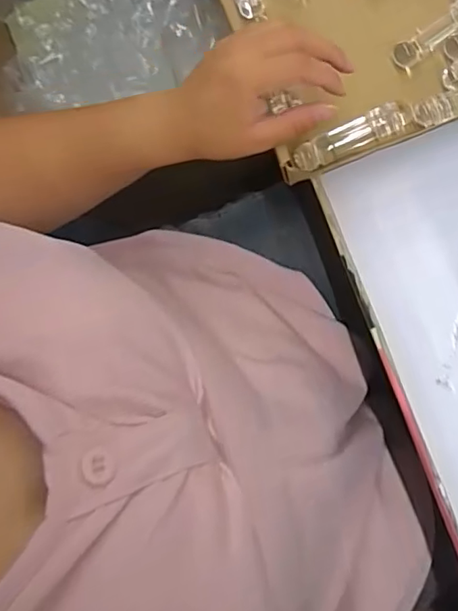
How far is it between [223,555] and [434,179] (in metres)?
0.269

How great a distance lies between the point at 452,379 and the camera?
0.385 m

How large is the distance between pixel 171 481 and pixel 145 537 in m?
0.025

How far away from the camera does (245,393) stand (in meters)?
0.437

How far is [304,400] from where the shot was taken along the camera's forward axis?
452mm

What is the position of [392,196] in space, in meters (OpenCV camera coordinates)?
(0.128, -0.084, 0.401)

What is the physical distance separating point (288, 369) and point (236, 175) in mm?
256

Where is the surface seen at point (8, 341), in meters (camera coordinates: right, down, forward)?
(-0.090, 0.008, 0.274)

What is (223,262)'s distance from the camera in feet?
1.643

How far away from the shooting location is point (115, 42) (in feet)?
2.243

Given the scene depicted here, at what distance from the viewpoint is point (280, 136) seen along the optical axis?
34.4 cm

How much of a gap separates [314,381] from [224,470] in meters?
0.161

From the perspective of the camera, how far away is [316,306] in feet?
1.659

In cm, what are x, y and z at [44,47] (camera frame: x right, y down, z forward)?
(-23.3, -33.1, 68.6)

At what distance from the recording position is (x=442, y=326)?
0.388m

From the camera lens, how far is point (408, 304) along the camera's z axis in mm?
400
